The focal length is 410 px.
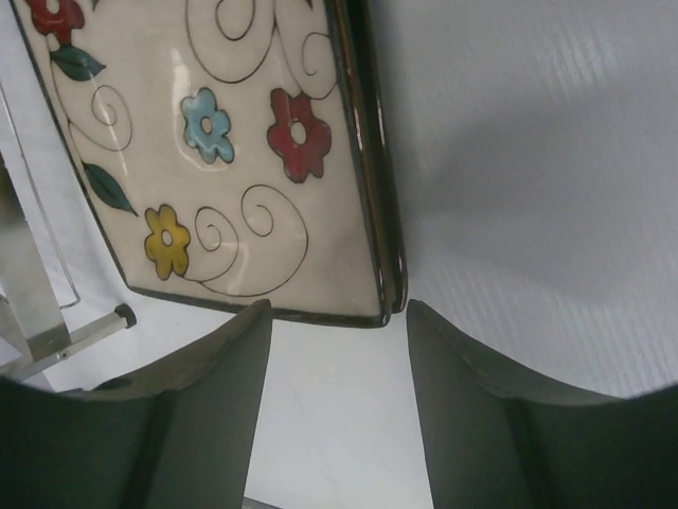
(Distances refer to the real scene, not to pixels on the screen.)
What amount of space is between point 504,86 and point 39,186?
0.412 meters

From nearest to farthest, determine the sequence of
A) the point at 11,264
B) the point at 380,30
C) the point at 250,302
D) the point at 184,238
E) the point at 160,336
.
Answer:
the point at 380,30 < the point at 250,302 < the point at 184,238 < the point at 11,264 < the point at 160,336

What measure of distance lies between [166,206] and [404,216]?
141 millimetres

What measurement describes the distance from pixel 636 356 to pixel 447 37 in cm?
12.8

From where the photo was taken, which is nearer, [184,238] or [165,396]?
[165,396]

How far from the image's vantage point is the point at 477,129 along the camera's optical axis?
144 mm

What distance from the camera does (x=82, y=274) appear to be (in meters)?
0.404

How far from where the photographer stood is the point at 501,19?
0.127 m

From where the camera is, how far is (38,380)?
698 millimetres

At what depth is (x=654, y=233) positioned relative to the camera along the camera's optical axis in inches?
5.00

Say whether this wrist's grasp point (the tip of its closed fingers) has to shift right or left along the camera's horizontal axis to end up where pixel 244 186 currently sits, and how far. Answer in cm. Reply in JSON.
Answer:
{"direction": "left", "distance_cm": 4.4}

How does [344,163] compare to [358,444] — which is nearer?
[344,163]

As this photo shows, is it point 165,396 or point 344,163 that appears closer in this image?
point 165,396

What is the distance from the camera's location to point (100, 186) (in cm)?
25.6

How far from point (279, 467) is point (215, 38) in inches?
12.00

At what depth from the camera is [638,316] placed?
13.9cm

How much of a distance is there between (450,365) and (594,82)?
96 millimetres

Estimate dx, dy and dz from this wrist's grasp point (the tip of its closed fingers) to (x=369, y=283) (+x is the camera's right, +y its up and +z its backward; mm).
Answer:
(13, 8, -15)

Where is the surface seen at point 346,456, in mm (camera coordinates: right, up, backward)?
(4, -129, -270)

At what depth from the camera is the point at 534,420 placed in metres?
0.049

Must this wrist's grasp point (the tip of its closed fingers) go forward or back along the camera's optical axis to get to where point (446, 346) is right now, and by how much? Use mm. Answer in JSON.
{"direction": "back", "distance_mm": 52}

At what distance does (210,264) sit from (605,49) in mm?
195

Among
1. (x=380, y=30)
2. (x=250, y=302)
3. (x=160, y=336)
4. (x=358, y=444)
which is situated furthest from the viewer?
(x=160, y=336)

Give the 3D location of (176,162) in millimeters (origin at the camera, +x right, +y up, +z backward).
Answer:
(-86, 51, -216)

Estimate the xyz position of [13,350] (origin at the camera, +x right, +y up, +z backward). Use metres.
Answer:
(-0.251, -0.069, -0.314)

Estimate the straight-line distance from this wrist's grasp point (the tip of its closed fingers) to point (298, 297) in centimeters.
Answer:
4.8

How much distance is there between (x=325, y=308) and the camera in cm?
18.5
